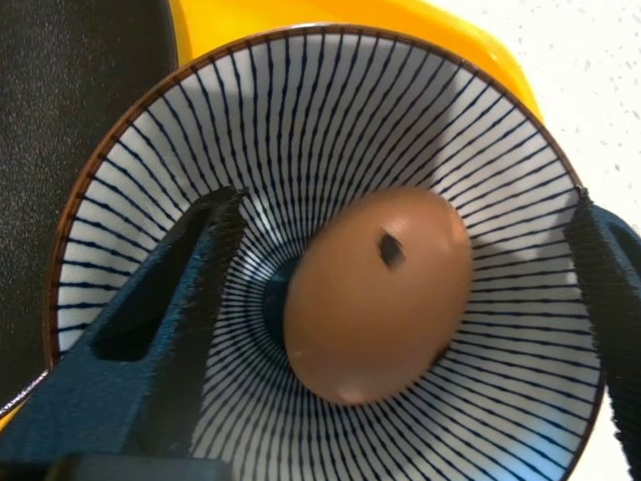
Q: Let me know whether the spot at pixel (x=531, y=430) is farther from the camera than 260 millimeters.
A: No.
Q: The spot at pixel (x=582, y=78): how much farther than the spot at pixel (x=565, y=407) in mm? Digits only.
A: 92
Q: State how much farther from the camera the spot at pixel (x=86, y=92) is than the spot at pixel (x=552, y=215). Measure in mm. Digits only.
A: 38
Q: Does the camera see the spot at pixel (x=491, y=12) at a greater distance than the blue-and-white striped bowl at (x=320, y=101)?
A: Yes.
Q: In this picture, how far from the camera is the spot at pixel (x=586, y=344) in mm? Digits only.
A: 112
